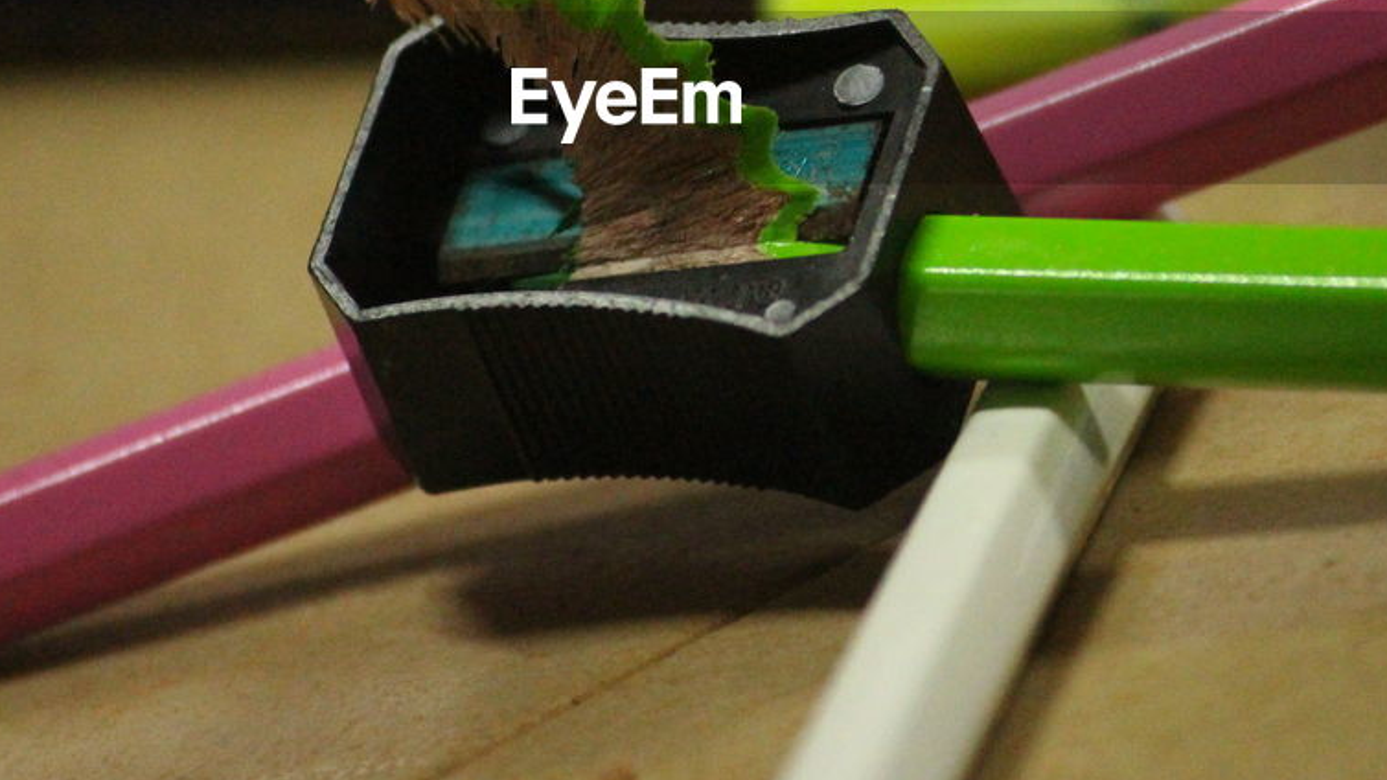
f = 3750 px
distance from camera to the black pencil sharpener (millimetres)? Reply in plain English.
153 millimeters from the camera.

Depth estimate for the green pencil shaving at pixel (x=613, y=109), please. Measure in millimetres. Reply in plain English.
Around 160 millimeters.

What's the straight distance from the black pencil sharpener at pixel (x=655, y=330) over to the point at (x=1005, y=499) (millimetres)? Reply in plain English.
My estimate is 16 millimeters.

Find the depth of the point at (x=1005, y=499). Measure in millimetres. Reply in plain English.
151 millimeters or so.

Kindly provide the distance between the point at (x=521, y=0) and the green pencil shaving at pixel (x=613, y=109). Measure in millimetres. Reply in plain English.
Just about 6 millimeters.

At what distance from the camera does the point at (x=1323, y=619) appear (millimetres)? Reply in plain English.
153 millimeters, roughly.

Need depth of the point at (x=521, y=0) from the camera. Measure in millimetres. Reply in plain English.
The depth is 160 millimeters.

